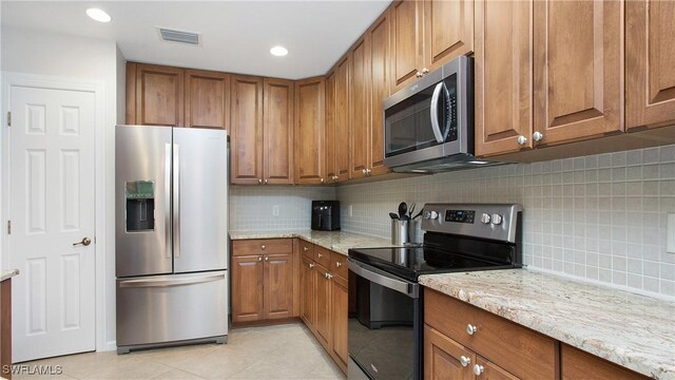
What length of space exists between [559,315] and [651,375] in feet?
0.95

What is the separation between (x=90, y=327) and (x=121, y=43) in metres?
2.23

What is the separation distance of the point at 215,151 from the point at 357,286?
1.71 m

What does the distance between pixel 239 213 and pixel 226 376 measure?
1721 millimetres

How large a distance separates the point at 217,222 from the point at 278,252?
67 cm

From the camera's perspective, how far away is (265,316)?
328 cm

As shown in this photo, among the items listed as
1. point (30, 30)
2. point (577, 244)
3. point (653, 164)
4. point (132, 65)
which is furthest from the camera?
point (132, 65)

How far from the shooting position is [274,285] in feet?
10.8

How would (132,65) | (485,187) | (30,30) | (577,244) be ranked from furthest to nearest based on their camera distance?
1. (132,65)
2. (30,30)
3. (485,187)
4. (577,244)

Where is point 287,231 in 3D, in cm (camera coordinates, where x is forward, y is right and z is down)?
(388, -55, 46)

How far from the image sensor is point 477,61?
1.47 meters

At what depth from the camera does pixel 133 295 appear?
274cm

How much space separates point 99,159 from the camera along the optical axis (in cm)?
278

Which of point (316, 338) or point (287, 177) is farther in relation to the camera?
point (287, 177)

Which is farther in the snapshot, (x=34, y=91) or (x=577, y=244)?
(x=34, y=91)

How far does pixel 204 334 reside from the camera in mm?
2893

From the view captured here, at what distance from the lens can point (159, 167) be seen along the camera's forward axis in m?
2.78

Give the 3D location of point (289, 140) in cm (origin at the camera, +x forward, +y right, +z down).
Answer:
(363, -49, -50)

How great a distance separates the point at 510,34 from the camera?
1300 millimetres

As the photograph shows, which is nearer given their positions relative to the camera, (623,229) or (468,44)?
(623,229)

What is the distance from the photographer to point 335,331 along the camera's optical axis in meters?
2.40

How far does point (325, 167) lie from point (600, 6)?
8.62 ft

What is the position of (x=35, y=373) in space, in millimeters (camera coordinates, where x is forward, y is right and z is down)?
(2428, -2064, 1250)
